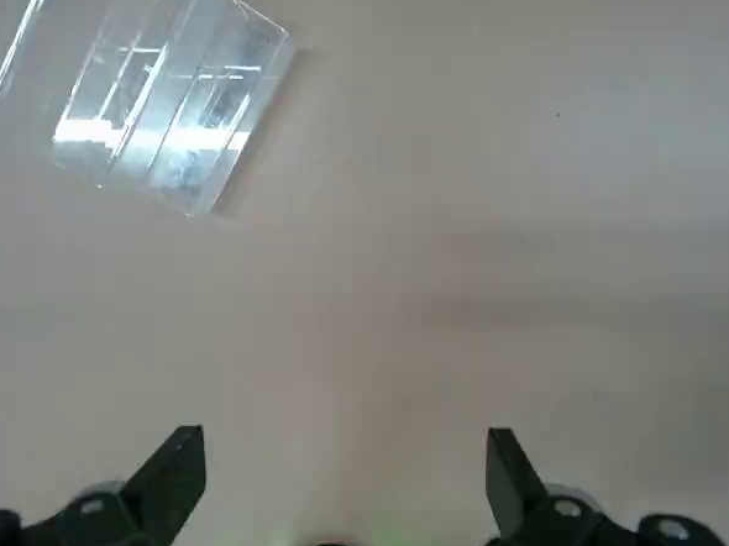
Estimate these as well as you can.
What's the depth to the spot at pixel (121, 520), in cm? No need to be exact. 10 cm from the camera.
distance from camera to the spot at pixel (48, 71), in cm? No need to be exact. Looks like 50 cm.
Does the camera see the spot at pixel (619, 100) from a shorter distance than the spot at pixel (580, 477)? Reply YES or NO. YES.
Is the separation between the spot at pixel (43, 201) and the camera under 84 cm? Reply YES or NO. YES.
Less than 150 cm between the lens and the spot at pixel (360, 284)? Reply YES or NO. YES.
